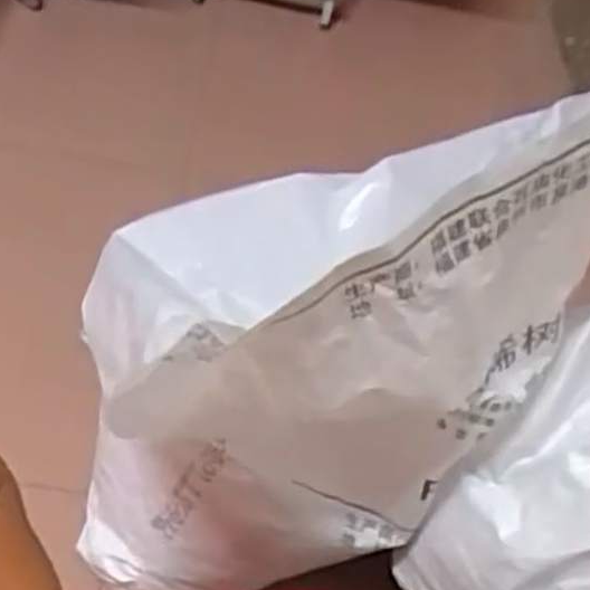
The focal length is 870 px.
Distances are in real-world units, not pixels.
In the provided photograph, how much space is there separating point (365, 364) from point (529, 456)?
0.245 meters

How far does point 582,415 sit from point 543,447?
4.3 centimetres

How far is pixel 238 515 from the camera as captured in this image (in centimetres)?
82.2

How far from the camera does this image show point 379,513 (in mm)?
812

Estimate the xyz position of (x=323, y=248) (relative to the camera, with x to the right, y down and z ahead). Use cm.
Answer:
(2.6, -4.4, 83.4)

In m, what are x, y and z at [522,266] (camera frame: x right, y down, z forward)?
(0.166, -0.020, 0.657)

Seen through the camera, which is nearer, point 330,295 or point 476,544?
point 330,295

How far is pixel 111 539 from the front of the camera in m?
0.903

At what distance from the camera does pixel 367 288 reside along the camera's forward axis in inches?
22.30

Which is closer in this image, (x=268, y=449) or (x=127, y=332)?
(x=127, y=332)

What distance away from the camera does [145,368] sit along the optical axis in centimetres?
55.6

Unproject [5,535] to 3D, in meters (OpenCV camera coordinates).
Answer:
(-0.118, 0.098, 0.344)

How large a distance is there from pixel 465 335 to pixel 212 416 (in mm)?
194

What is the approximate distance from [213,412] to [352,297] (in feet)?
0.484

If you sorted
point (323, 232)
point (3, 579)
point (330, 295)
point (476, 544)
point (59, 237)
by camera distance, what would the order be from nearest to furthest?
point (3, 579)
point (330, 295)
point (476, 544)
point (323, 232)
point (59, 237)

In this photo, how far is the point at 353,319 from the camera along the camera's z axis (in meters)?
0.577

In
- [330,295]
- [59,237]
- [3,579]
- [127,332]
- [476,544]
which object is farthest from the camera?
[59,237]

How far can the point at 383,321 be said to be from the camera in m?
0.586

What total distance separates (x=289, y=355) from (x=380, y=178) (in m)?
0.278

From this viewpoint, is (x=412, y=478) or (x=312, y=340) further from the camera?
(x=412, y=478)

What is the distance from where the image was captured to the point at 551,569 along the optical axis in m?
0.707

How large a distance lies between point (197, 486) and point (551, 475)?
0.318 metres

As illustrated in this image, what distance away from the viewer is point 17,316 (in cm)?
161.6
